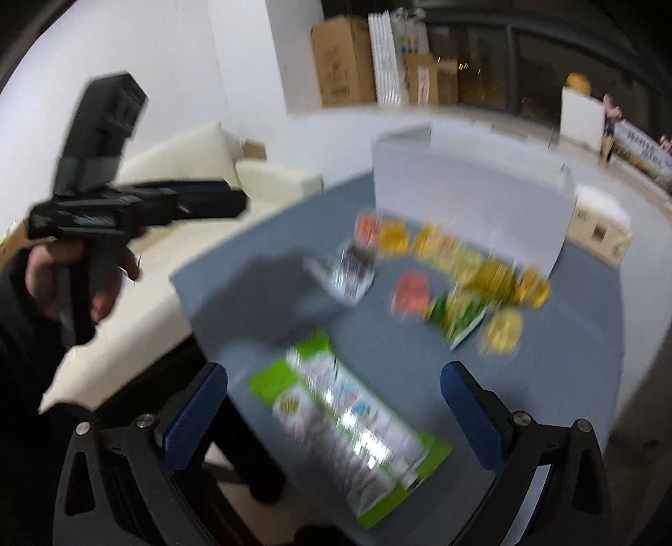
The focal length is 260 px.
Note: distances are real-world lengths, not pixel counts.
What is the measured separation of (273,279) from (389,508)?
0.885 ft

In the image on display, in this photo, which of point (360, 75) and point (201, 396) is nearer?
point (201, 396)

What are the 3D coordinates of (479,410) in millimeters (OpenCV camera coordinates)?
(52, 42, 72)

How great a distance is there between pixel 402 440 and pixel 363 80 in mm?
1058

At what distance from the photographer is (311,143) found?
0.855 metres

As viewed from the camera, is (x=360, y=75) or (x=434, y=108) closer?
(x=434, y=108)

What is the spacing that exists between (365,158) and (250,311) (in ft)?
2.164

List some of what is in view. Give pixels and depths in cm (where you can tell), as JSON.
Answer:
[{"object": "white box", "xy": [470, 206], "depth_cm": 27.5}, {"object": "grey-blue table", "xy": [546, 361], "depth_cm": 17.6}, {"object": "clear silver packet", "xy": [349, 273]}, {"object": "small green packet", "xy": [459, 313], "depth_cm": 20.1}, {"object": "cream sofa", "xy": [218, 167], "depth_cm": 113.8}]

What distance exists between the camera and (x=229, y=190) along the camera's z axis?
0.135 m

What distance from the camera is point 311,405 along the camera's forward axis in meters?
0.178

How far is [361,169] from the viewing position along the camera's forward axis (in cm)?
76.9

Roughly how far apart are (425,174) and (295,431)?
31.9 cm

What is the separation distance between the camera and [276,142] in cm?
100.5

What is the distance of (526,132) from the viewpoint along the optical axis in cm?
39.3

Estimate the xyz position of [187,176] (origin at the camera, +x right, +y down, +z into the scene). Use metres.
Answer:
(-0.711, -0.570, 1.053)

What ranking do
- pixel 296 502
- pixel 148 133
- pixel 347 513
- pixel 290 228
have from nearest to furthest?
pixel 347 513, pixel 290 228, pixel 296 502, pixel 148 133

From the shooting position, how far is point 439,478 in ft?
0.443

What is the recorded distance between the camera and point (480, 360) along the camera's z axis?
0.642 feet
